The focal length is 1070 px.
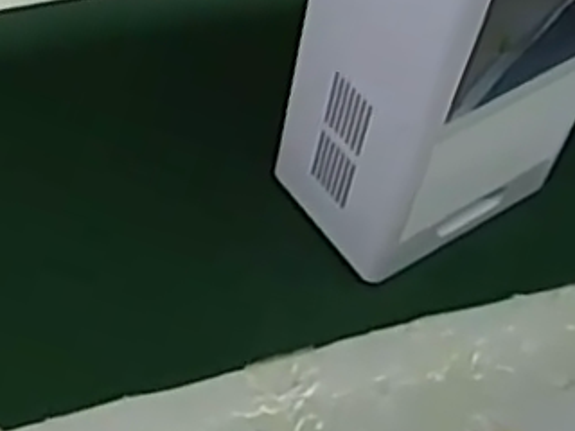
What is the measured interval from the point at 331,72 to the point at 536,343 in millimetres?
255

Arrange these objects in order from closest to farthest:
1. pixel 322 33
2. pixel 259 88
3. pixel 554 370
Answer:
pixel 322 33, pixel 554 370, pixel 259 88

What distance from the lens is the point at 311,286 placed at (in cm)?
93.4

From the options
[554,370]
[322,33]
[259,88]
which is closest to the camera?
[322,33]

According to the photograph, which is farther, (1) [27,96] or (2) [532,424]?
(1) [27,96]

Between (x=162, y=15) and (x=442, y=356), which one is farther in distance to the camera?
(x=162, y=15)

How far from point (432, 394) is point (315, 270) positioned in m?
0.180

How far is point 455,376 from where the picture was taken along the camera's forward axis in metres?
0.799

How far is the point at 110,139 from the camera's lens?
0.968m

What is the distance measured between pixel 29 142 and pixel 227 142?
7.53 inches

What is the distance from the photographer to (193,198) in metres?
0.955

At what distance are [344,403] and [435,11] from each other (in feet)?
0.952

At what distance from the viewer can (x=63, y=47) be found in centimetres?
95.7

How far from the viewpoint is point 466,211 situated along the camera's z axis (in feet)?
2.807

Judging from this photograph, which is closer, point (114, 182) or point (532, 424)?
point (532, 424)

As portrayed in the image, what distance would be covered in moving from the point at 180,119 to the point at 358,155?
0.228m

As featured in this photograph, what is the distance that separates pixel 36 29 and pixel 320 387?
0.424 metres

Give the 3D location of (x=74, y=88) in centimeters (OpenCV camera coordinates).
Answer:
(-19.6, -11.6, 96.6)

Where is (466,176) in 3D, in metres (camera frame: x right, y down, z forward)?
(0.130, -0.030, 0.808)

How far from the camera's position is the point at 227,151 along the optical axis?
942 mm

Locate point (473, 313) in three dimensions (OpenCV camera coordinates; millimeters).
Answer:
(136, 71, 828)

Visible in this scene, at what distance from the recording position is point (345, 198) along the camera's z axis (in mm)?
818

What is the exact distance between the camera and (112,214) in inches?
38.41
